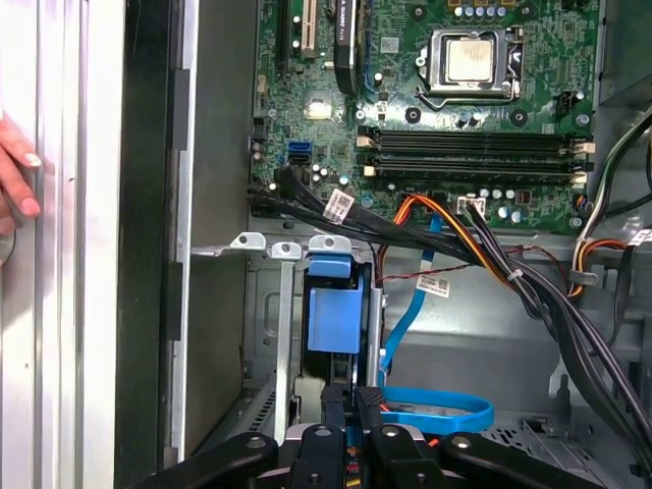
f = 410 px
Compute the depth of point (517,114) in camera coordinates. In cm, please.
28.9
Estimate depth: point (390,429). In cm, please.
11.5
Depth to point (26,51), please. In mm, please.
351
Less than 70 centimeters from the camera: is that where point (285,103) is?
Yes.
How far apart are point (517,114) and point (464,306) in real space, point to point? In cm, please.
14.7
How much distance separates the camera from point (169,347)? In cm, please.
16.3
